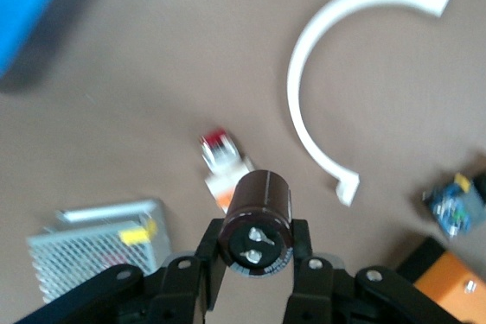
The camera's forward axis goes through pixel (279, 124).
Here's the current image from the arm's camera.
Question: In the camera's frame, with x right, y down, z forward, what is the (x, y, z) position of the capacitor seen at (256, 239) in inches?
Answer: -0.4, 1.8, 5.3

